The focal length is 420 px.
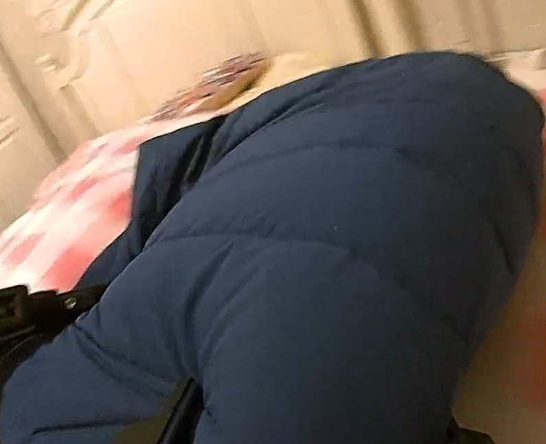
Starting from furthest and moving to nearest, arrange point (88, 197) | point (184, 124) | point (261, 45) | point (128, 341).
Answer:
point (261, 45), point (184, 124), point (88, 197), point (128, 341)

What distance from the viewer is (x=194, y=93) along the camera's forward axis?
107.2 cm

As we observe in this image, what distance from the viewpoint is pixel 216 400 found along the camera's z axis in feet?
0.305

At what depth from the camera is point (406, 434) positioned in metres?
0.084

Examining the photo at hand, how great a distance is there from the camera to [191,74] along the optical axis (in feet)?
4.747

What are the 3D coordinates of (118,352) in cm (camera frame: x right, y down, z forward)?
(-5.2, 4.2, 13.0)

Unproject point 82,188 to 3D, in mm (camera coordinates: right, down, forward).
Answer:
(-263, -52, 547)

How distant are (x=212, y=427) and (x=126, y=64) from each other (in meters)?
1.706

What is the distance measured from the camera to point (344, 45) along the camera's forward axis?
1.131 m

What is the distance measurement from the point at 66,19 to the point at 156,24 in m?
0.481

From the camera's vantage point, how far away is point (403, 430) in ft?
0.275

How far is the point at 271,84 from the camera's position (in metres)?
1.056

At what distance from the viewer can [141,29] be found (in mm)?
1398

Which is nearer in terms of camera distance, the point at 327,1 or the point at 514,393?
the point at 514,393

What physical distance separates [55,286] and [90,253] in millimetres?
53

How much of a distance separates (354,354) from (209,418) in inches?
1.48

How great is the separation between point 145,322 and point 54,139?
245.3cm

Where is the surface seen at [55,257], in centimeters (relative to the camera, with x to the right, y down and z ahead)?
(-24.8, 3.3, 44.0)

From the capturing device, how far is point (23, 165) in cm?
204.5

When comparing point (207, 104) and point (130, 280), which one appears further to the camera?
point (207, 104)

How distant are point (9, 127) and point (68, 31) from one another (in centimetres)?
75.3

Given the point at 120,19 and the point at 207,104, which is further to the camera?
the point at 120,19

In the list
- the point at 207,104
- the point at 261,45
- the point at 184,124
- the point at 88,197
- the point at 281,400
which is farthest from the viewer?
the point at 261,45
